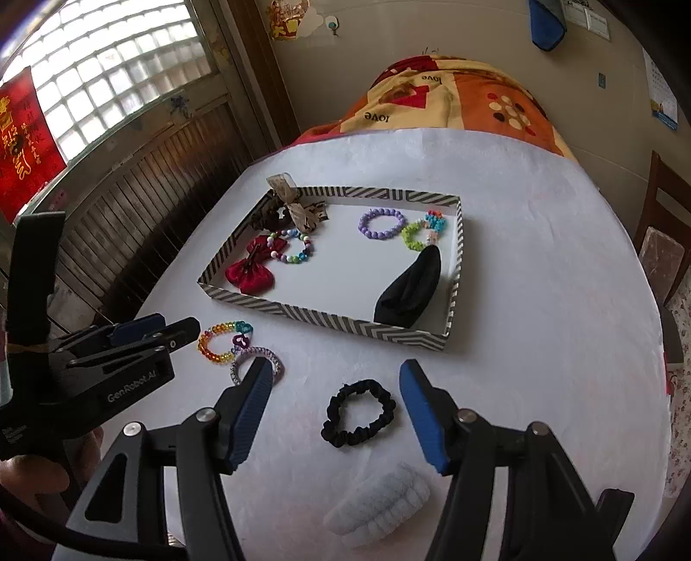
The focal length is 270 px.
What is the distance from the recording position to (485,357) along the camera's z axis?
0.765 ft

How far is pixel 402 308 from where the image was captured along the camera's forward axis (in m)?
0.233

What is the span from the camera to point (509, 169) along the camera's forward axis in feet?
1.153

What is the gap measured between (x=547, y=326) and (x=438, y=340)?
14.8 cm

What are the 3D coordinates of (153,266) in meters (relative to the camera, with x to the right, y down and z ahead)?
(-0.419, -0.067, 0.511)

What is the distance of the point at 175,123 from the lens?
444 millimetres

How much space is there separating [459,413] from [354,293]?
9.60 inches

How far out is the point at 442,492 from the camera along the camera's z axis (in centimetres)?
16.9

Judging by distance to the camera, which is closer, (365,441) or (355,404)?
(365,441)

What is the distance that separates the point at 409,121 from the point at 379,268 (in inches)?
13.77

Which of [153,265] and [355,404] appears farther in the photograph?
[153,265]

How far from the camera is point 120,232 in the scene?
1.355 ft

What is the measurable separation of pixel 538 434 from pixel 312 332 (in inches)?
10.04

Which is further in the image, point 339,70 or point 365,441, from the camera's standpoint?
point 339,70

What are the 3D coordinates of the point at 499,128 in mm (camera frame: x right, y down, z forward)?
(327, -328, 366)

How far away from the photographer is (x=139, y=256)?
472mm

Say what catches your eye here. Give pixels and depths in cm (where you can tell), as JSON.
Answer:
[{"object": "black scrunchie", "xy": [359, 412], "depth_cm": 23.3}, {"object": "pink braided hair tie", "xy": [267, 352]}, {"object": "orange bead bracelet", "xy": [225, 343]}, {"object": "white scrunchie", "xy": [380, 503], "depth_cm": 14.7}, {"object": "striped shallow tray", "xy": [328, 322], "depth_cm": 27.9}]

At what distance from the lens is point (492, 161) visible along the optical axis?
1.190 ft
